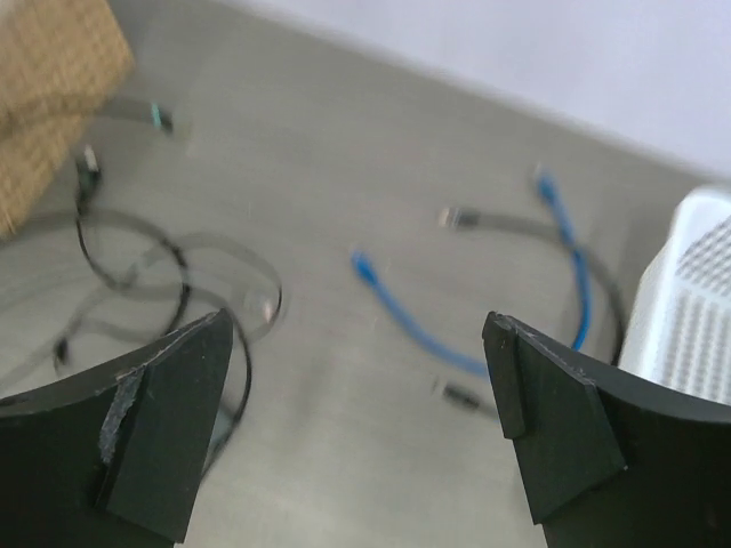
true distance the spot at pixel [262, 114] to the spot at pixel [415, 474] = 419 millimeters
the spot at pixel [500, 492] depth (from camera) = 392 millimeters
depth offset the spot at pixel [262, 114] relative to the spot at pixel [530, 522] = 136 millimeters
the spot at pixel [388, 55] camera depth = 552 millimeters
the spot at pixel [415, 474]-to-spot at pixel [401, 166] depth gap = 119 millimeters
the spot at pixel [47, 113] observed depth = 428 millimeters
dist the spot at pixel [500, 492] to the spot at pixel [401, 166] = 347 millimeters
